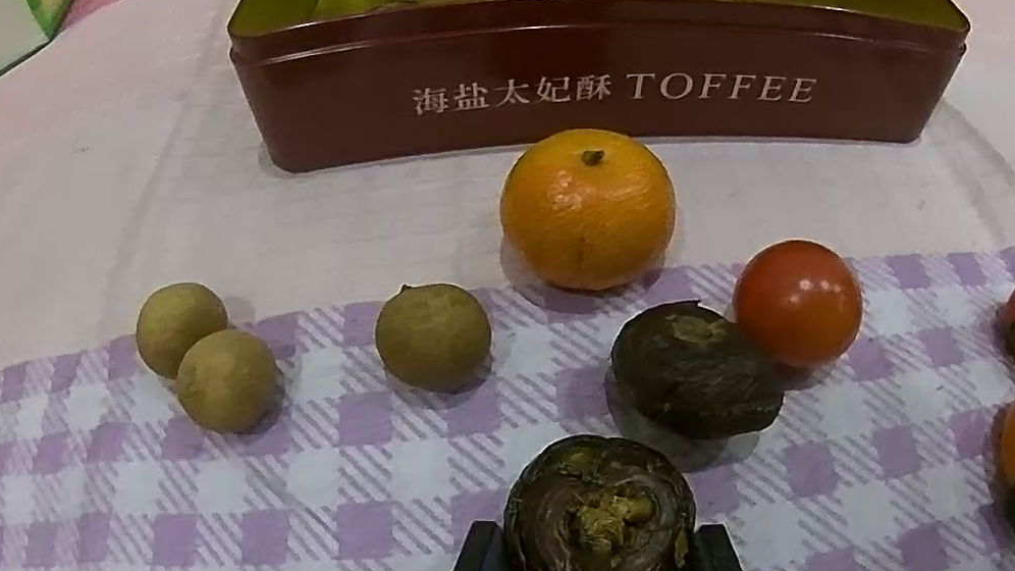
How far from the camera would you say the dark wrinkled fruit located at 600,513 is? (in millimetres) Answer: The dark wrinkled fruit located at 600,513 sits 111mm from the camera.
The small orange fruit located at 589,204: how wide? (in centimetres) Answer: Measured across, the small orange fruit located at 589,204 comes to 4.0cm.
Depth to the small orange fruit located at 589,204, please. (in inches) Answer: Along the camera's viewing axis, the small orange fruit located at 589,204 is 5.3in out.
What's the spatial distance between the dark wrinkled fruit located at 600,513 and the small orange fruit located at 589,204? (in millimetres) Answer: Taking depth into account, the dark wrinkled fruit located at 600,513 and the small orange fruit located at 589,204 are 66mm apart.
